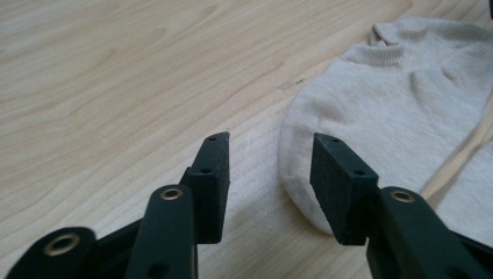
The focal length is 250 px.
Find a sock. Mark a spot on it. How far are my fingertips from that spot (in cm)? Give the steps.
Where the fingertips would meet: at (268, 156), depth ~ 11.4 cm
Sock: at (395, 98), depth ~ 15.5 cm
Ahead = object depth - fingertip depth = 15.5 - 11.4 = 4.1 cm
Right of the fingertips ~ 8.2 cm
Down from the fingertips ~ -3.3 cm
Distance = sqrt(ahead**2 + right**2 + down**2) = sqrt(4.1**2 + 8.2**2 + (-3.3)**2) = 9.7 cm
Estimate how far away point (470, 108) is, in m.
0.147
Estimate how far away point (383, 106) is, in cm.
15.2
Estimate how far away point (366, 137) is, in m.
0.141
